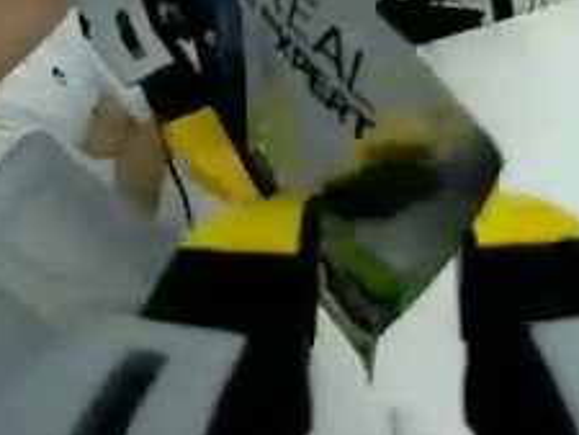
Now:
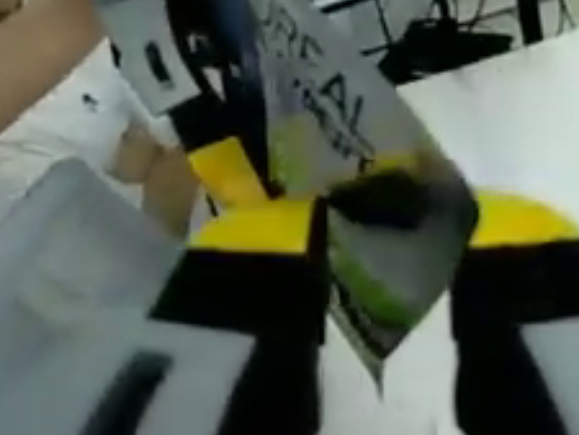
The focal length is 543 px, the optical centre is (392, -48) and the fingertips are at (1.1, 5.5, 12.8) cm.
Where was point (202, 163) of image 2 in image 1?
[175, 135]
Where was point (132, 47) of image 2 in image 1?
[102, 16]
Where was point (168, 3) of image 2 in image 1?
out of view
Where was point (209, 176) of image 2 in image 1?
[182, 148]
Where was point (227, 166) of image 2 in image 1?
[203, 137]
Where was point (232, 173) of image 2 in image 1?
[208, 146]
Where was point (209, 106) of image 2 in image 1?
[183, 76]
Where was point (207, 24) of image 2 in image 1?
out of view
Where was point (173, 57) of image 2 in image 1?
[144, 26]
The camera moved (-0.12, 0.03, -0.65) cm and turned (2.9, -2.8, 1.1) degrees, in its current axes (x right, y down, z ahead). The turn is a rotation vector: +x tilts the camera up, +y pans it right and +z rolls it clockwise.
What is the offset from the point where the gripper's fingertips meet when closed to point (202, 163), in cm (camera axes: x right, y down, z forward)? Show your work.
In image 1: (175, 135)
Lens distortion: too large to triangulate
Estimated depth ≈ 17.3 cm
Right of the camera ≈ -6.7 cm
Down from the camera ≈ 7.5 cm
Offset = (right, down, depth) - fingertips = (-6.7, 7.5, 17.3) - (1.1, 5.5, 12.8) = (-7.8, 2.0, 4.5) cm
Would the fingertips close on that exact spot? no
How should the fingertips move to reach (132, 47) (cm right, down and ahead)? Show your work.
In image 1: (102, 16)
Lens distortion: too large to triangulate
Estimated depth ≈ 20.3 cm
Right of the camera ≈ -10.7 cm
Down from the camera ≈ 3.9 cm
Offset = (right, down, depth) - fingertips = (-10.7, 3.9, 20.3) - (1.1, 5.5, 12.8) = (-11.8, -1.6, 7.5) cm
Would the fingertips close on that exact spot? no
